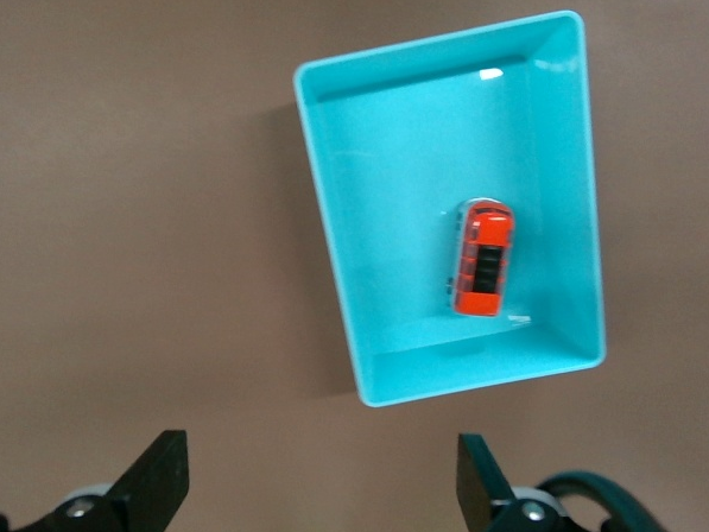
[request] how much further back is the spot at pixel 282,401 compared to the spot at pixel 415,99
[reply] About 79 mm
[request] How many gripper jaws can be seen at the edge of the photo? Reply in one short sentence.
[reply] There are two gripper jaws in view.
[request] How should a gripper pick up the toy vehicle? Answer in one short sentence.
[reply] Lower the open jaws over it and grip it gently across its narrow sides.
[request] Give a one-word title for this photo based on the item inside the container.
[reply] Toy
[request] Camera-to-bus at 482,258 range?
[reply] About 462 mm
